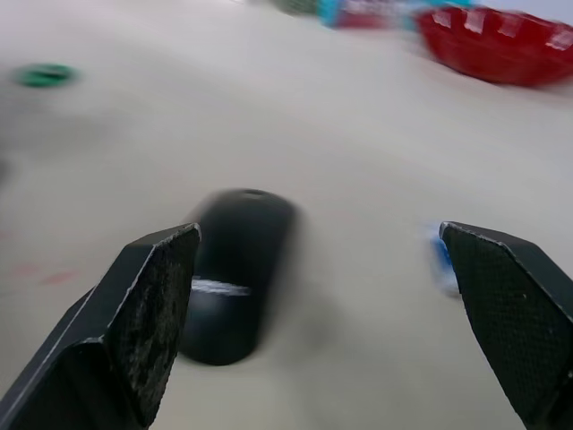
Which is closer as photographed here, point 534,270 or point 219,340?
point 534,270

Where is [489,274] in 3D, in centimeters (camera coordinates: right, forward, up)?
(4.6, 7.8, -1.5)

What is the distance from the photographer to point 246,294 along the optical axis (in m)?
0.156

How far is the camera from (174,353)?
77mm

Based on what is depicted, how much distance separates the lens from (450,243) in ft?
0.317

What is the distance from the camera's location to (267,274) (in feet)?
0.549

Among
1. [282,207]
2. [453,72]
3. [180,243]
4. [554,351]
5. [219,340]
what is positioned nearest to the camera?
[554,351]

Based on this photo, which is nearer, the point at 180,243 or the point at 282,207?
the point at 180,243

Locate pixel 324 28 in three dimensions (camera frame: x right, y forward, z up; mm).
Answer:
(67, 581, 304)

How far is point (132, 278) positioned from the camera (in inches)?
2.49

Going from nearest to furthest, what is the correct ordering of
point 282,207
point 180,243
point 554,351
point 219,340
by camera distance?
point 554,351
point 180,243
point 219,340
point 282,207

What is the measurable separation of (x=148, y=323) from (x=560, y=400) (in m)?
0.075

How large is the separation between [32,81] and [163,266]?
38.5cm

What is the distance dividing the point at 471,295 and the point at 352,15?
557 millimetres

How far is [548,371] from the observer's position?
6.1 centimetres

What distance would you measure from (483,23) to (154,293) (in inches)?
25.13

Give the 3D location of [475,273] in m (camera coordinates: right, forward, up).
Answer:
(0.047, 0.084, -0.016)

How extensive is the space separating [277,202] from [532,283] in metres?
0.160

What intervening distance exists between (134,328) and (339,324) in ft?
0.402

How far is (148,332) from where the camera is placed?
0.216ft

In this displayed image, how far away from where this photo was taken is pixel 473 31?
528mm

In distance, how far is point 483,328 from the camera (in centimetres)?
8.0
